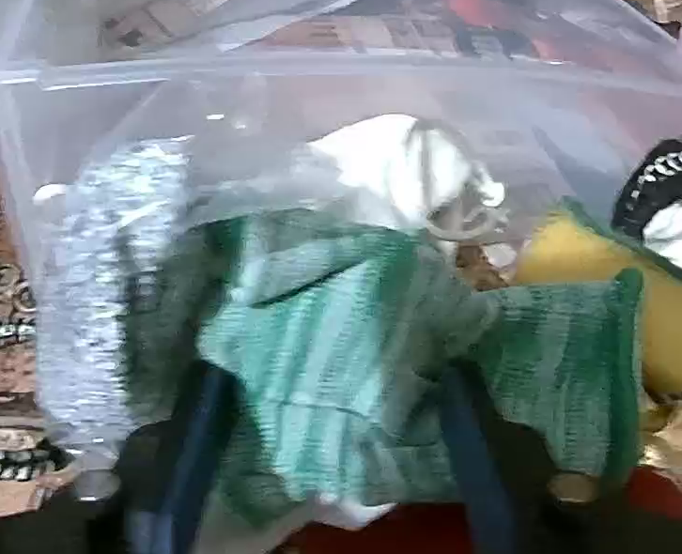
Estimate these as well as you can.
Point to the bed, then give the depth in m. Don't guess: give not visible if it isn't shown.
not visible

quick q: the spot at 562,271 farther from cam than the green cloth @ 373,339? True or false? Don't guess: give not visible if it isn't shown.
True.

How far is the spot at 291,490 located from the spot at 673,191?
0.147 m.

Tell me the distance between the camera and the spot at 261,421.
0.102 m.

